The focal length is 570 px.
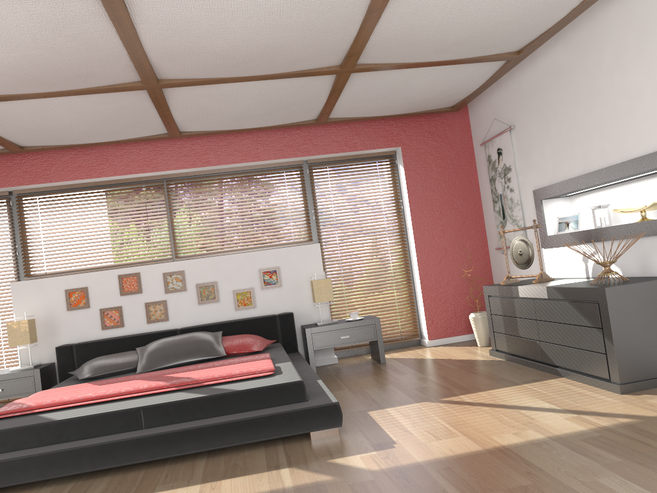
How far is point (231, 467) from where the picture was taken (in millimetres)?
2867

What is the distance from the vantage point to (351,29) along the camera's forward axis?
3.48m

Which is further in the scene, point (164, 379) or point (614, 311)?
point (164, 379)

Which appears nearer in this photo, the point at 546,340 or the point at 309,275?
the point at 546,340

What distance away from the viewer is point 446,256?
5967 millimetres

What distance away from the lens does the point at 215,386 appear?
11.4ft

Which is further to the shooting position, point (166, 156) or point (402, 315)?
point (402, 315)

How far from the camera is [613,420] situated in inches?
110

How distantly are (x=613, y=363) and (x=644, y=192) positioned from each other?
140cm

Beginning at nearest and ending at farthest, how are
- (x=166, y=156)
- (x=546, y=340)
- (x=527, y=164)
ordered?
1. (x=546, y=340)
2. (x=527, y=164)
3. (x=166, y=156)

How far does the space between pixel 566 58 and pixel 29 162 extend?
190 inches

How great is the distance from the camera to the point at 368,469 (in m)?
2.58

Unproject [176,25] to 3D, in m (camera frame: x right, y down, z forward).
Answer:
(-0.83, -1.20, 3.10)

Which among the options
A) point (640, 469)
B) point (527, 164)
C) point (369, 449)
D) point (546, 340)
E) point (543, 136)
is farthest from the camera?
point (527, 164)

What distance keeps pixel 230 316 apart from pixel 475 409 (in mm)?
2847

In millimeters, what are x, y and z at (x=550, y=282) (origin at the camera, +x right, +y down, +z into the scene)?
(1643, 269, 4218)

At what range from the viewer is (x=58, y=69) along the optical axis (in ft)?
11.2

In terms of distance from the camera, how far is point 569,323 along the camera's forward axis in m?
3.68

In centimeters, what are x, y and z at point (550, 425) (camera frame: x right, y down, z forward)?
(111, 90, 284)

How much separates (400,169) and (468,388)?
2840 mm

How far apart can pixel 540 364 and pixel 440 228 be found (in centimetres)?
219

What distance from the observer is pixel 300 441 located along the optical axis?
3.15 metres

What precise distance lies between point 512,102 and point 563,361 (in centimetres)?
248
